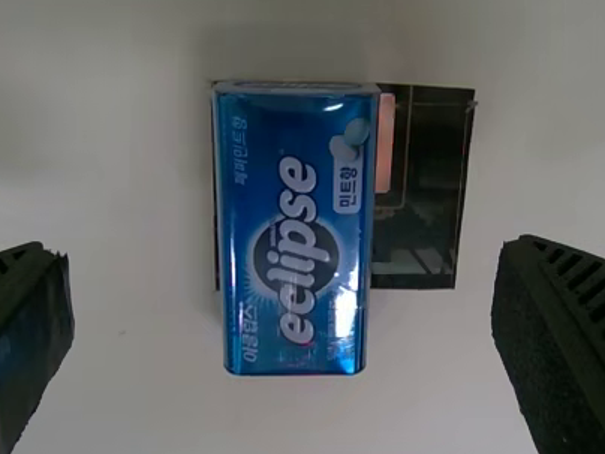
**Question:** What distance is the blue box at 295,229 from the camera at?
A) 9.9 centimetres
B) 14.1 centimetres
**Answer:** B) 14.1 centimetres

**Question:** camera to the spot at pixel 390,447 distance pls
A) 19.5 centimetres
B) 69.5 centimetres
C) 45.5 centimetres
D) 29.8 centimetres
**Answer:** A) 19.5 centimetres

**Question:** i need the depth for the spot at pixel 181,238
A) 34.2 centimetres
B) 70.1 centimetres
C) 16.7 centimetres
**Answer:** C) 16.7 centimetres

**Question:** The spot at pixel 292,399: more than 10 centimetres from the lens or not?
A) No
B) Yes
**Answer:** B) Yes

